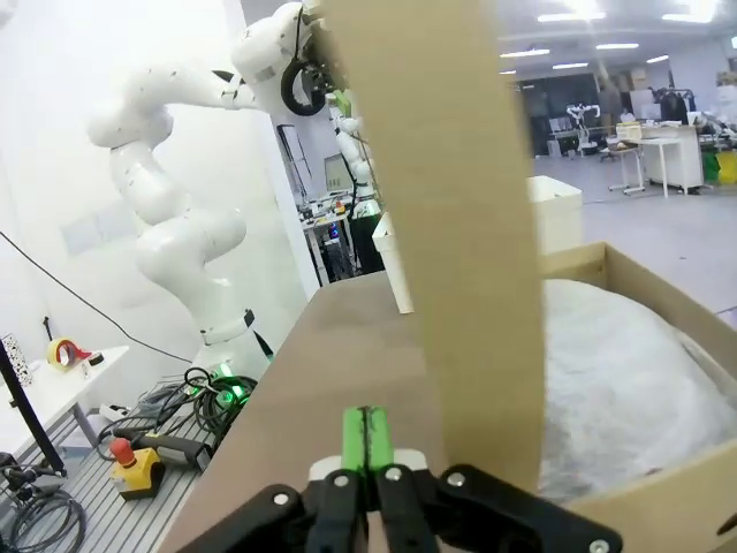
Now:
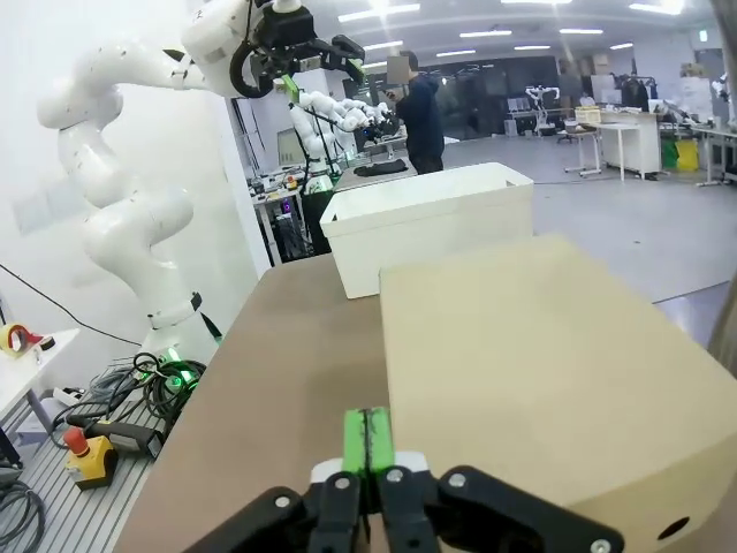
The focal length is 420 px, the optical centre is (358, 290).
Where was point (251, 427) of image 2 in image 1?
[303, 437]
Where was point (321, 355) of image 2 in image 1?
[374, 367]
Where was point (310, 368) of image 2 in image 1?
[362, 379]
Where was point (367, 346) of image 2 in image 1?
[420, 357]
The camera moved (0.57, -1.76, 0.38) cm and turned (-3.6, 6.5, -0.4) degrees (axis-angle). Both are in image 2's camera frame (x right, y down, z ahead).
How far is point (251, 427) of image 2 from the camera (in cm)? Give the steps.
Same point in image 1: (303, 437)
Lens distortion: too large to triangulate
Depth by eye: about 41.7 cm
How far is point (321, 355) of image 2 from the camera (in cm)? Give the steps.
Same point in image 1: (374, 367)
Lens distortion: small
Without the rotation = (374, 367) rotated by (3.6, -6.5, 0.4) degrees = (326, 340)
Disparity in y = 340 - 355 = -15 px
Pixels from centre = 340 - 290 = 50 px
Depth = (focal length * move down - pixels from centre * move ahead) / disparity = (420 * (-1.76) - 50 * 0.38) / (-15) = (-739.2 - 19) / (-15) = -758.2 / (-15) = 50.5 cm
